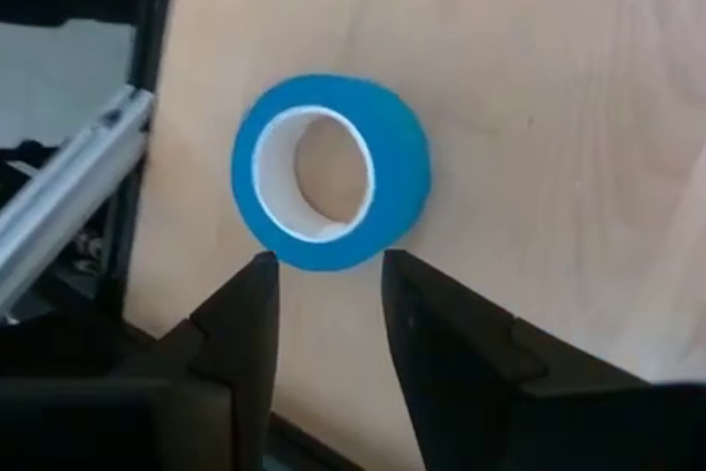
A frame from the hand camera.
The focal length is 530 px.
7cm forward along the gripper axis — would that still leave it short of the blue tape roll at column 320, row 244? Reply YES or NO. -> NO.
